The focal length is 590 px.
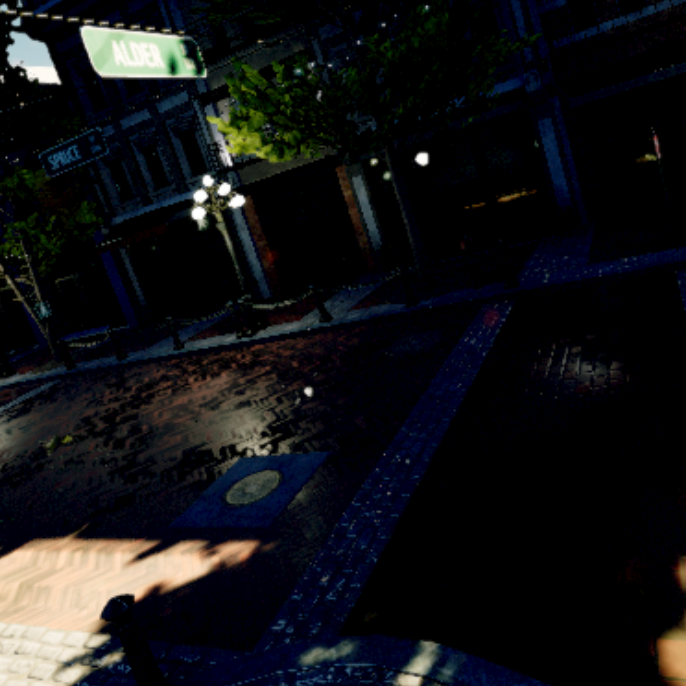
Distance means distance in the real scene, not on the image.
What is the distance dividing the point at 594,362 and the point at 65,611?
6.00 m

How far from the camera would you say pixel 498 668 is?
3468 millimetres

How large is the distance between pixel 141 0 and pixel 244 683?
725 inches

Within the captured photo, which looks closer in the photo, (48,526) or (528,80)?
(48,526)

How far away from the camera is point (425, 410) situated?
7191mm

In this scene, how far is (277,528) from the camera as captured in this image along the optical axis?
5840 millimetres

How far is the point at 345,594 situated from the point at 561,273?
7594 millimetres

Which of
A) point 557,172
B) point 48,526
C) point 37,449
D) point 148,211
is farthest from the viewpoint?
point 148,211

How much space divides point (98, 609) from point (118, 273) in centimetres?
1643

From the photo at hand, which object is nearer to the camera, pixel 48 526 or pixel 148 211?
pixel 48 526

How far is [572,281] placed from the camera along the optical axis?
9706 millimetres

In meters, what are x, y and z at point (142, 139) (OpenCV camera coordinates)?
(-6.27, -6.50, 18.27)

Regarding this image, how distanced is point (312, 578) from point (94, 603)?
216 cm

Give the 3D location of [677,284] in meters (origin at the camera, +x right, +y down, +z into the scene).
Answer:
(4.91, -0.88, 8.39)

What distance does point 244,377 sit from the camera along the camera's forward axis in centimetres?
1109

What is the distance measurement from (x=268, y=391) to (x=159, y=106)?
11908mm

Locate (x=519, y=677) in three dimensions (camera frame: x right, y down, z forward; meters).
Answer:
(0.96, 1.78, 3.36)

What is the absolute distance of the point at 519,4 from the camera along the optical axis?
12.1 meters

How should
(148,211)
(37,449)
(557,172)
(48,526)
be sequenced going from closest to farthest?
(48,526), (37,449), (557,172), (148,211)

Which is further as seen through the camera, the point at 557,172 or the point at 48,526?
the point at 557,172

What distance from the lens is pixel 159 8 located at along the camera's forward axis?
16151 mm

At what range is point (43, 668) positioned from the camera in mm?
5046

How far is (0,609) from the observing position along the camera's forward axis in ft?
20.1
